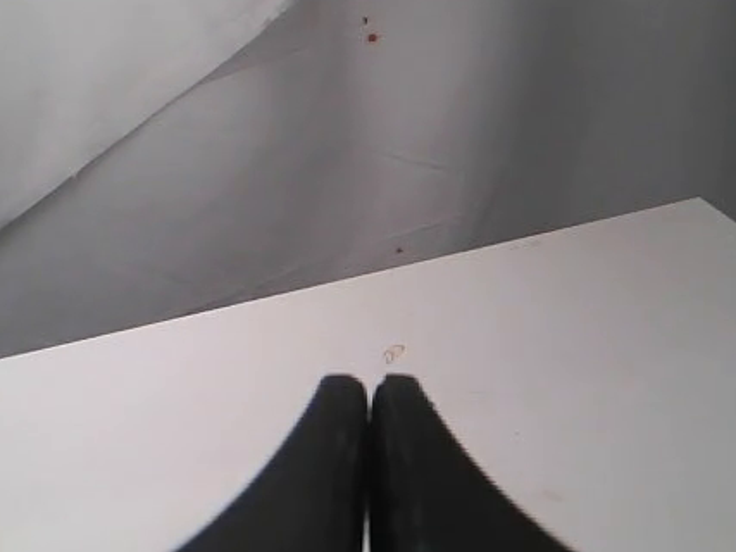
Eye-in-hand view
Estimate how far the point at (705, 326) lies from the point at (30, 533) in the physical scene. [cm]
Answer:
Approximately 40.9cm
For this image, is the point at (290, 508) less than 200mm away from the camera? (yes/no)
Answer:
Yes
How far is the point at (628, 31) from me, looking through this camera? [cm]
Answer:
Approximately 89.8cm
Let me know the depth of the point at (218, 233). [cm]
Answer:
Approximately 94.3cm
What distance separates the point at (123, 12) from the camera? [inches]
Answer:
Approximately 32.2in
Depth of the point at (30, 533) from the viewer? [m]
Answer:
Approximately 0.477m
